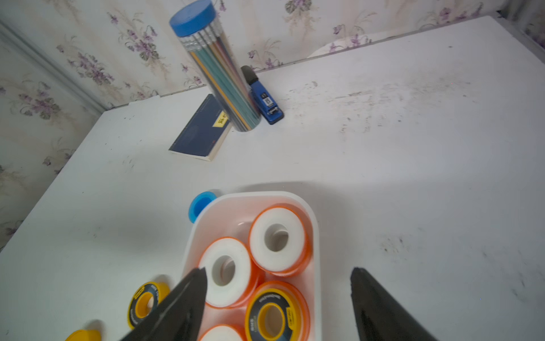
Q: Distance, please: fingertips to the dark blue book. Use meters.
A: 0.396 metres
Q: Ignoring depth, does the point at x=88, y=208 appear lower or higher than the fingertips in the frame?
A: higher
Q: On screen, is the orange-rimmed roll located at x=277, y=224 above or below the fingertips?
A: above
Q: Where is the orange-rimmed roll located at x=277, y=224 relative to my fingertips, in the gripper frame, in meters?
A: 0.002 metres to the right, then 0.073 metres down, then 0.120 metres forward
